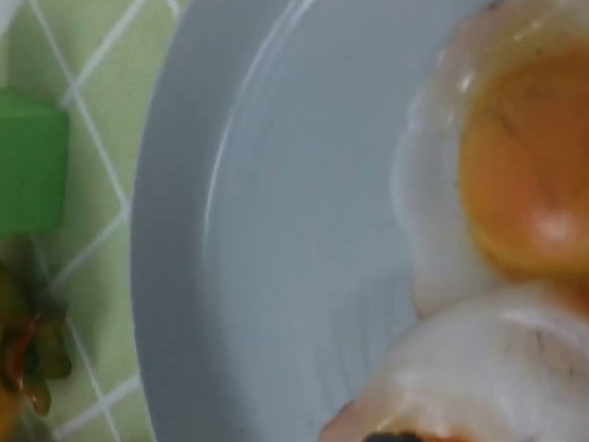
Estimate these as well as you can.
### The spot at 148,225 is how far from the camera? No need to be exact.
Depth: 9 in.

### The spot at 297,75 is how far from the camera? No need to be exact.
Depth: 8 in.

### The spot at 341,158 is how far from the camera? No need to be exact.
Depth: 8 in.

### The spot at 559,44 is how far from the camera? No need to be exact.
Depth: 6 in.

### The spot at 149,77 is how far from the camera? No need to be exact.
Depth: 10 in.

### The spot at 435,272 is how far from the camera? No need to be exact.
Depth: 7 in.

